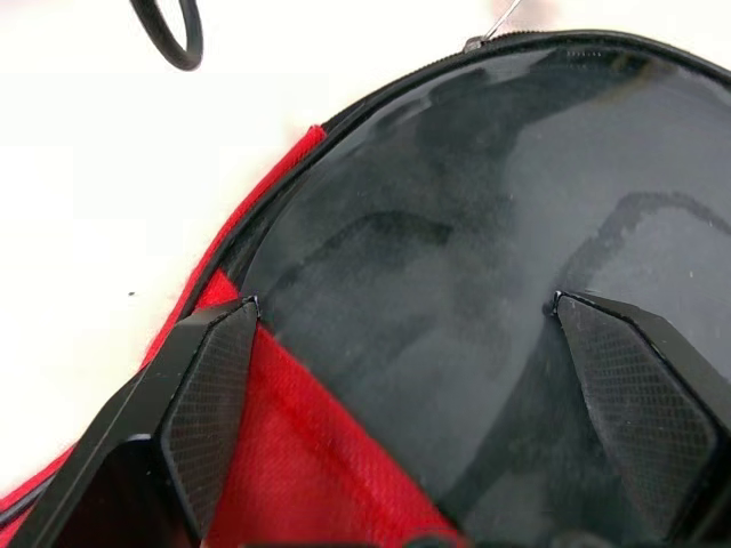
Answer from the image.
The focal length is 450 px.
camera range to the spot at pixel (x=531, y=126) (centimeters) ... 12.4
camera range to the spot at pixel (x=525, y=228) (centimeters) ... 11.3
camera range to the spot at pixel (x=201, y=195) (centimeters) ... 12.7
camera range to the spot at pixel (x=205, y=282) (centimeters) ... 10.9
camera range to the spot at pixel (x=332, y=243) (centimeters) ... 10.8
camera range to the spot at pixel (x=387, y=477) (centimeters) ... 8.6
